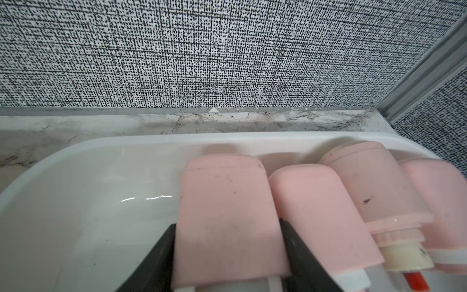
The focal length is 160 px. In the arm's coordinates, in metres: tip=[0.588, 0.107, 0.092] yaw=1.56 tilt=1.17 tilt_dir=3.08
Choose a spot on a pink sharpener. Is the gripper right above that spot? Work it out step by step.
Pink sharpener: at (227, 192)
Going straight down, the gripper lands at: (228, 234)
Gap right in the picture ≈ -0.003 m
Gap up in the picture ≈ 0.012 m
Picture right, in the arm's axes = (cos(yaw), sin(yaw)) = (cos(1.56), sin(1.56)) = (0.011, 1.000)
Picture up, in the arm's axes = (-sin(yaw), cos(yaw)) = (-1.000, 0.011)
Move = gap right × picture right + gap up × picture up = -0.003 × (0.011, 1.000) + 0.012 × (-1.000, 0.011) = (-0.012, -0.003) m
Goal = tip + move = (0.588, 0.107) + (-0.012, -0.003) = (0.576, 0.104) m
Length of the move = √((-0.012)² + (-0.003)²) = 0.012 m
Lined up (within 0.02 m)? 0.012 < 0.02, so yes
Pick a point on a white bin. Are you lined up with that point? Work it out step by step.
White bin: at (76, 202)
Going straight down, the gripper lands at: (228, 234)
Gap right in the picture ≈ -0.115 m
Gap up in the picture ≈ 0.025 m
Picture right, in the arm's axes = (cos(yaw), sin(yaw)) = (cos(1.56), sin(1.56)) = (0.011, 1.000)
Picture up, in the arm's axes = (-sin(yaw), cos(yaw)) = (-1.000, 0.011)
Move = gap right × picture right + gap up × picture up = -0.115 × (0.011, 1.000) + 0.025 × (-1.000, 0.011) = (-0.026, -0.115) m
Goal = tip + move = (0.588, 0.107) + (-0.026, -0.115) = (0.562, -0.008) m
Length of the move = √((-0.026)² + (-0.115)²) = 0.118 m
Lined up (within 0.02 m)? 0.118 ≥ 0.02, so no
